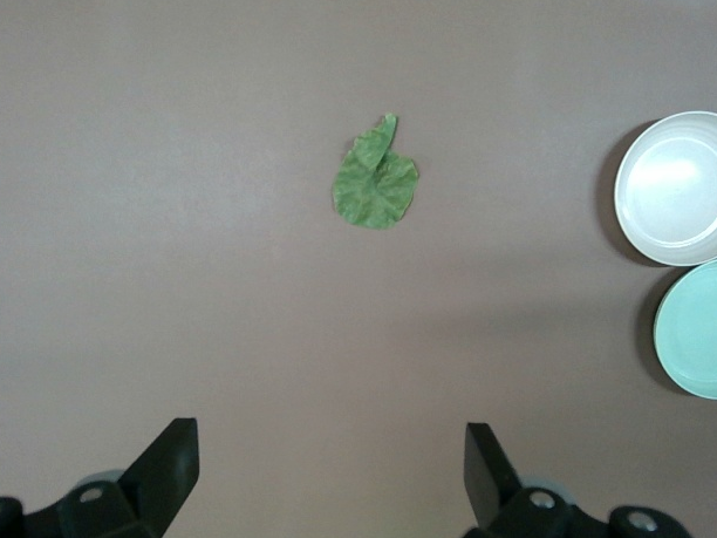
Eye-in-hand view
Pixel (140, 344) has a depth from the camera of 24.7 inches.
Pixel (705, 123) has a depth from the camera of 22.8 inches.
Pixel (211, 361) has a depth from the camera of 24.9 inches.
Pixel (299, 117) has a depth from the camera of 23.4 inches.
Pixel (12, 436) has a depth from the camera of 25.3 inches.
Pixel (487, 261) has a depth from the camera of 24.4 inches.
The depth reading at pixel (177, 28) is 22.8 inches.
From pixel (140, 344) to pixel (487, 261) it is 19.4 inches.
